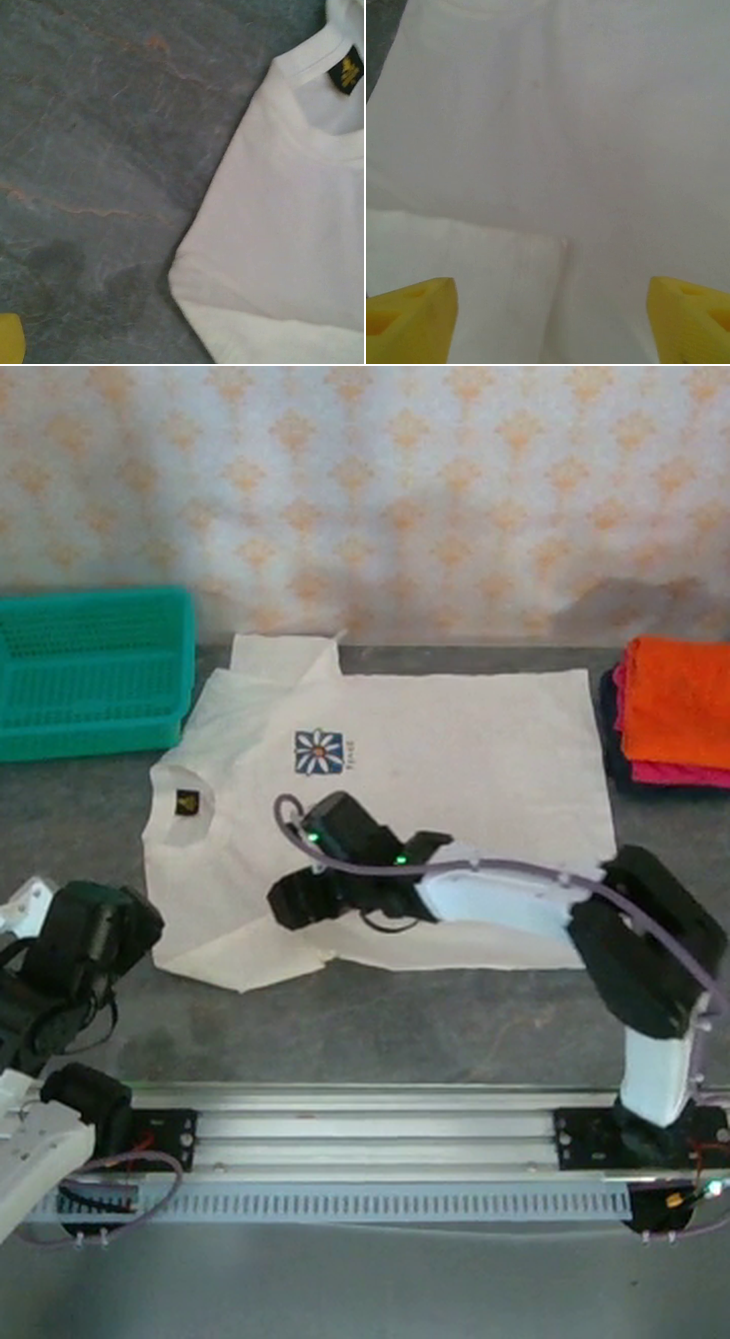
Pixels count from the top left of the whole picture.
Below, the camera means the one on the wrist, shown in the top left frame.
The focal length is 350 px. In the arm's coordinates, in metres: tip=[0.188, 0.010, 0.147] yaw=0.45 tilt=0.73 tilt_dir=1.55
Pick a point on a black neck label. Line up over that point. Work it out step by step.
Black neck label: at (347, 71)
Spot straight below the gripper: (113, 285)
Gap right in the picture ~ 0.204 m
Gap up in the picture ~ 0.183 m
Picture right, in the arm's axes = (cos(yaw), sin(yaw)) = (cos(0.45), sin(0.45)) = (0.900, 0.435)
Picture up, in the arm's axes = (-sin(yaw), cos(yaw)) = (-0.435, 0.900)
Move = gap right * picture right + gap up * picture up = 0.204 * (0.900, 0.435) + 0.183 * (-0.435, 0.900) = (0.104, 0.253) m
New position = tip + move = (0.188, 0.010) + (0.104, 0.253) = (0.292, 0.263) m
Distance to move = sqrt(0.104**2 + 0.253**2) = 0.274 m
Lined up to begin with (within 0.02 m)? 0.274 >= 0.02, so no
